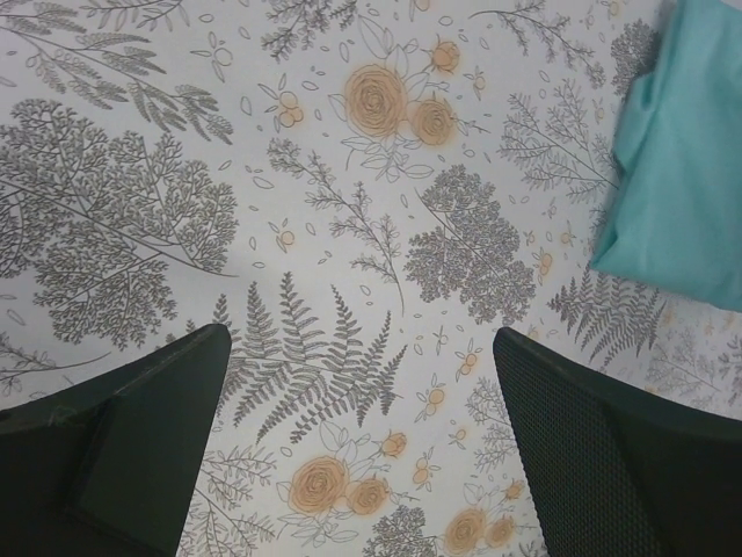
Operator: What is the remaining forward travel for the fingers to reach the teal fabric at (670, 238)?
Robot: approx. 6.9 in
Operator: lateral offset of the teal fabric from the gripper fingers?
Robot: right 9.7 in
